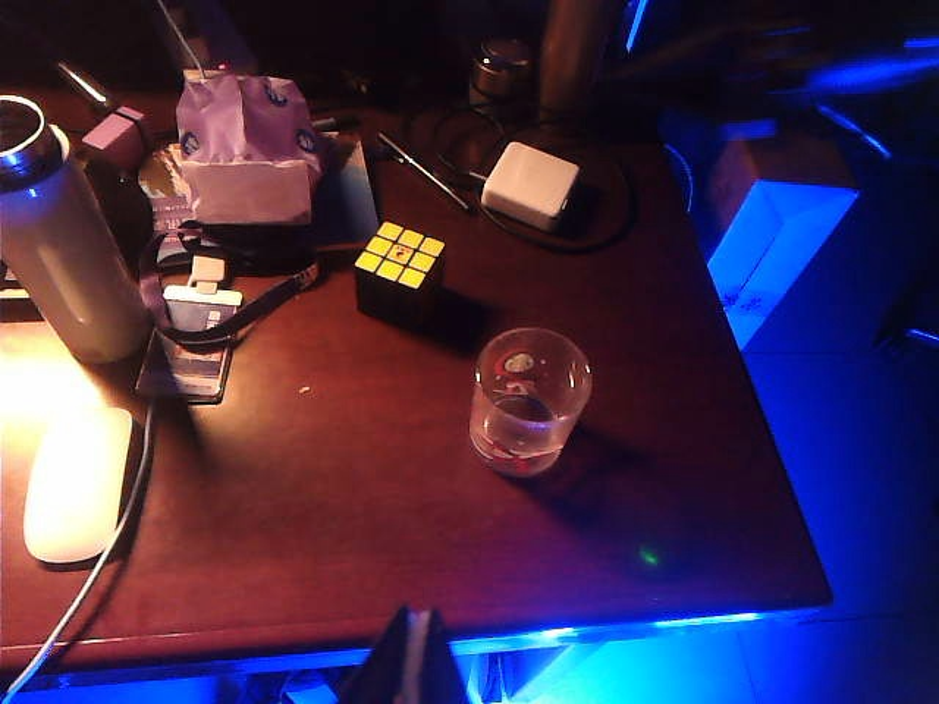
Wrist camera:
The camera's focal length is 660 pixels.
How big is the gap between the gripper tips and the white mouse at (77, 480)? 0.449 m
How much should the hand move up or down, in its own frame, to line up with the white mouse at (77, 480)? down: 0.216 m
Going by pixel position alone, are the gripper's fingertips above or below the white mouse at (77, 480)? below
